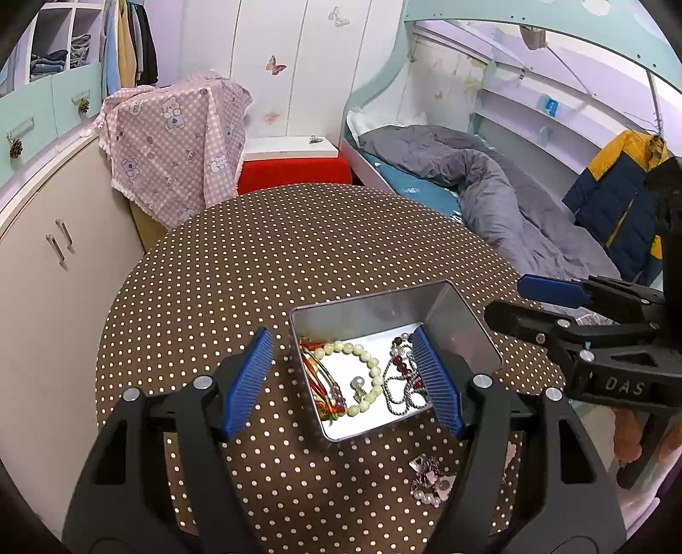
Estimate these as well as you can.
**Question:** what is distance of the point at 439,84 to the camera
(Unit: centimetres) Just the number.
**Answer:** 152

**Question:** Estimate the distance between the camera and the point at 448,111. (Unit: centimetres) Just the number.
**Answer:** 169

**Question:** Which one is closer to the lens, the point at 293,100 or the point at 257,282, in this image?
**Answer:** point at 257,282

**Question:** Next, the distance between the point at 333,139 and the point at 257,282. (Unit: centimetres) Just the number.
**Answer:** 164

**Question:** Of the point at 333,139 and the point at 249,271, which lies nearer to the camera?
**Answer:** point at 249,271

